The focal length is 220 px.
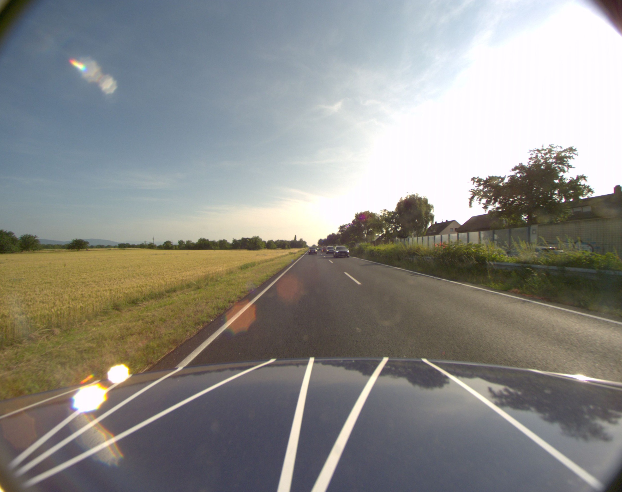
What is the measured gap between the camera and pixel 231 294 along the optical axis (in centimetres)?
823

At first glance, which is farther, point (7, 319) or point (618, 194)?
point (618, 194)

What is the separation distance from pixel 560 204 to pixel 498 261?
962 inches

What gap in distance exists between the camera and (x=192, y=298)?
27.1ft

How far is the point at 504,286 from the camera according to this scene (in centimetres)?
782

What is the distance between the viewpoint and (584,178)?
2412 cm

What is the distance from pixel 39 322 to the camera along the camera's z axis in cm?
575

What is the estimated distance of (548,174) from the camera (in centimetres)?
2457

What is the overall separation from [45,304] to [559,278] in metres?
16.5

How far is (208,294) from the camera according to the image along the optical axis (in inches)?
332

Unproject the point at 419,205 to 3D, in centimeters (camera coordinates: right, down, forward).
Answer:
(2428, -975, 4943)

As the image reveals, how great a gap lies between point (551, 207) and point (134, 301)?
123 feet

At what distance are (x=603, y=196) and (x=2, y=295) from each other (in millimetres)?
63865

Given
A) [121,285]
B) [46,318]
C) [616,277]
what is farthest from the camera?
[121,285]

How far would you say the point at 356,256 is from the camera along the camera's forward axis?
31.0 m

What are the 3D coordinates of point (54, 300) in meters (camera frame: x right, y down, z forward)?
(-9.57, 1.93, 8.10)

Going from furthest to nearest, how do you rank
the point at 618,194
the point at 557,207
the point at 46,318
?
the point at 618,194 > the point at 557,207 > the point at 46,318

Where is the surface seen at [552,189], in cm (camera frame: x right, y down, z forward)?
(2691, -665, 2452)

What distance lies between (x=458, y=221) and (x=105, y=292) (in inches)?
3237

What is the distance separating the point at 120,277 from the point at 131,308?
26.3 ft

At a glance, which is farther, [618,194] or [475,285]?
[618,194]

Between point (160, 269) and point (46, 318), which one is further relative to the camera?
point (160, 269)

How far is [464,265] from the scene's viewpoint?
425 inches
